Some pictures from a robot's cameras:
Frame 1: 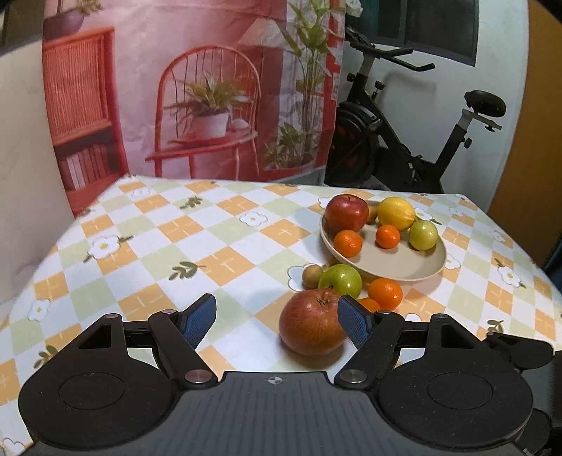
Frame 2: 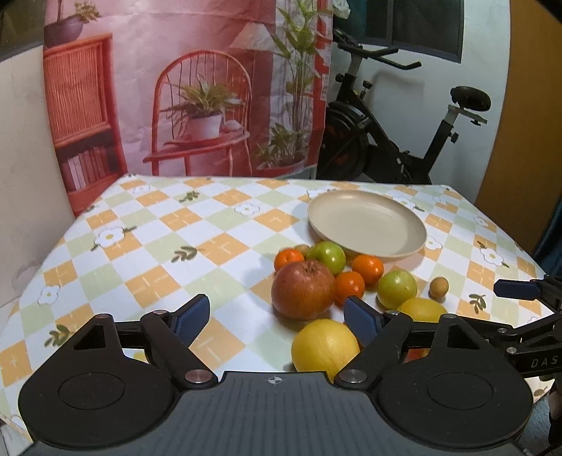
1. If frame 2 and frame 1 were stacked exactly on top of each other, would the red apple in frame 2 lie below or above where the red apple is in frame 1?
below
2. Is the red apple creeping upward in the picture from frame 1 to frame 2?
no
